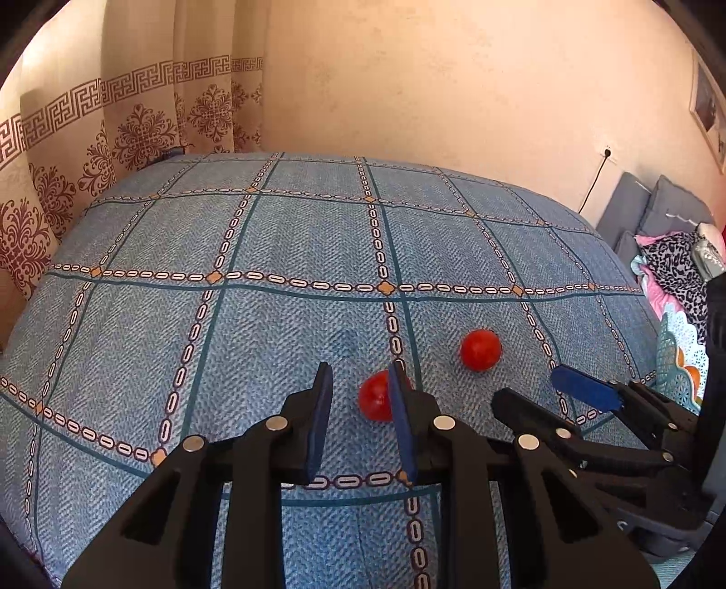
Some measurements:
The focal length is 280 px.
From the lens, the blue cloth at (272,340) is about 6 inches away.
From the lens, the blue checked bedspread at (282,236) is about 9 inches away.
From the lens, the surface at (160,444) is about 4 inches away.
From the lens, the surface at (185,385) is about 5 inches away.
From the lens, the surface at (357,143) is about 36 inches away.
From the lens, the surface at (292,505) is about 4 inches away.
